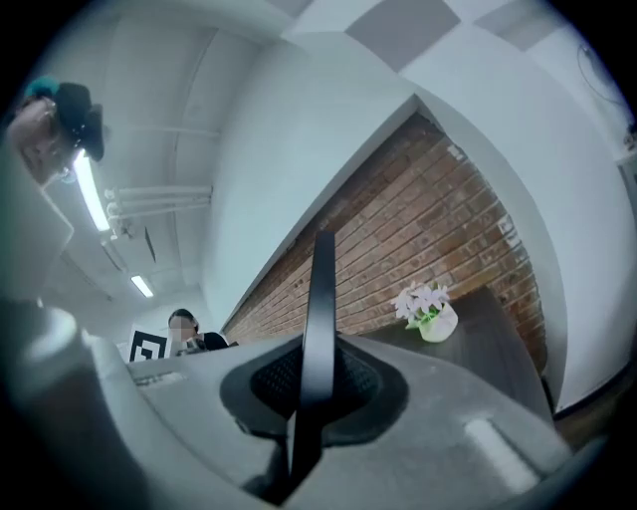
Prompt: So is the surface at <260, 265> further from the camera than 3 m, would you say?
[A] Yes [B] No
Response: [B] No

Prompt: How far away does the surface at <252, 241> sit from the point where this was shot?
[A] 1.086 m [B] 0.504 m [C] 2.344 m
Response: [A] 1.086 m

Prompt: Which of the surface at <188, 170> and the surface at <363, 322> is the camera farther from?
[A] the surface at <188, 170> [B] the surface at <363, 322>
Response: [A] the surface at <188, 170>

